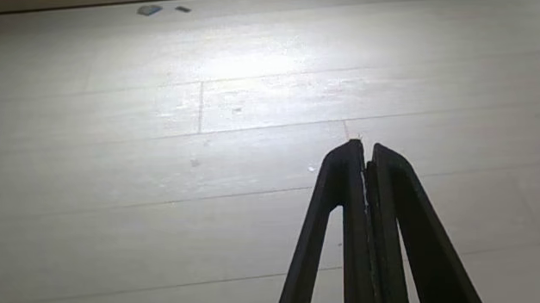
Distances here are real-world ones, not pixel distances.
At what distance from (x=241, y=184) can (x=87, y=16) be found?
848mm

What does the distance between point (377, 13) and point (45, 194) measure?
38.18 inches

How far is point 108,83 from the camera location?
4.562 ft

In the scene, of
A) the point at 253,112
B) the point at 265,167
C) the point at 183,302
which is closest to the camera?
the point at 183,302

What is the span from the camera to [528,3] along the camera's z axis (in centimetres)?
153.2

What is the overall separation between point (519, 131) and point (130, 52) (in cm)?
97.2

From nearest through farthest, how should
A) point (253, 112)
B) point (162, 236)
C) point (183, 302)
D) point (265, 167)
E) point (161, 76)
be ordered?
1. point (183, 302)
2. point (162, 236)
3. point (265, 167)
4. point (253, 112)
5. point (161, 76)

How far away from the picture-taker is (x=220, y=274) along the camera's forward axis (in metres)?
0.937

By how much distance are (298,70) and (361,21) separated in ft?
0.912

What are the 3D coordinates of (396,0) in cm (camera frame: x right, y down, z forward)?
(36.5, -43.2, 160.0)

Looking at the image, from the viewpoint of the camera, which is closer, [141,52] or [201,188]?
[201,188]

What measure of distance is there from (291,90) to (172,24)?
467 millimetres

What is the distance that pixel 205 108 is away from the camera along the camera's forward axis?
4.228ft

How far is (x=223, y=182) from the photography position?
1100 mm

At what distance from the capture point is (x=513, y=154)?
3.573 feet

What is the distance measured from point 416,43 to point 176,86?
0.611 meters

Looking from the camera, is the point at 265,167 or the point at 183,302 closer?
the point at 183,302

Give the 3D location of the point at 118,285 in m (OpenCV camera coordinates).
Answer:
(-0.250, 0.223, 0.942)

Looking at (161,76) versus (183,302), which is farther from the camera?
(161,76)

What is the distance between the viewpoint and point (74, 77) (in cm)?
142.1

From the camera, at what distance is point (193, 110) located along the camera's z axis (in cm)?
128.1

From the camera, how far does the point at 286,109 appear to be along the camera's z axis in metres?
1.260

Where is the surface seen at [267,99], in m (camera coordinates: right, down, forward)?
(-0.002, -0.119, 1.293)
